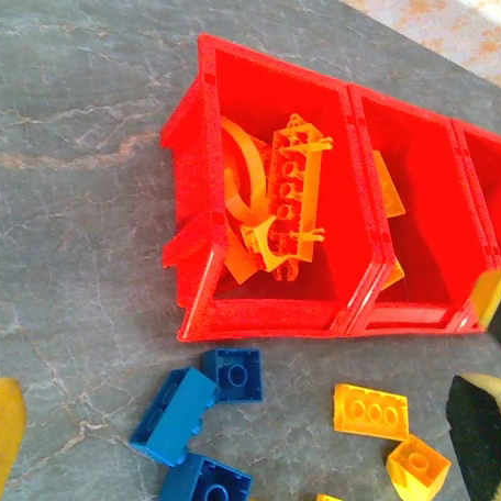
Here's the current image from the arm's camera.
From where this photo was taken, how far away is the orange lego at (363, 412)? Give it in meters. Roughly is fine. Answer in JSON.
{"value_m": 0.31}
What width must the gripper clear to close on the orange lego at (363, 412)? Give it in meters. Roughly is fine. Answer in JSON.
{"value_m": 0.03}
